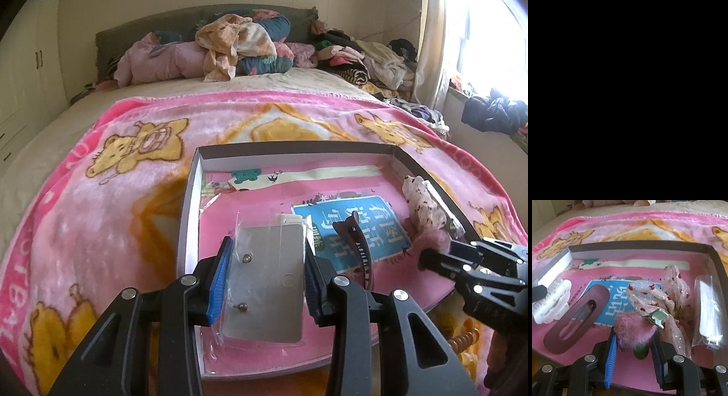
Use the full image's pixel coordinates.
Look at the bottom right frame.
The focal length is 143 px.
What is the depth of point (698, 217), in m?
0.456
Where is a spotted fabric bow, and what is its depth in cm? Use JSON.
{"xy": [658, 296], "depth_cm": 12.6}
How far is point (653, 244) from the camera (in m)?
0.245
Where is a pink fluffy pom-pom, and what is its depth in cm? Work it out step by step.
Position in the image: (633, 329)
Opposite edges: (613, 323), (648, 342)
Size in the image = sqrt((648 - 613)^2 + (342 - 323)^2) = 40 px
Actual size: about 3.1 cm
Distance = focal length * actual size / size in the image = 143 * 3.1 / 40 = 11.1 cm
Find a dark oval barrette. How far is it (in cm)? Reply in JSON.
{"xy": [576, 320], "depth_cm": 15.8}
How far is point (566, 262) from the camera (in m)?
0.293
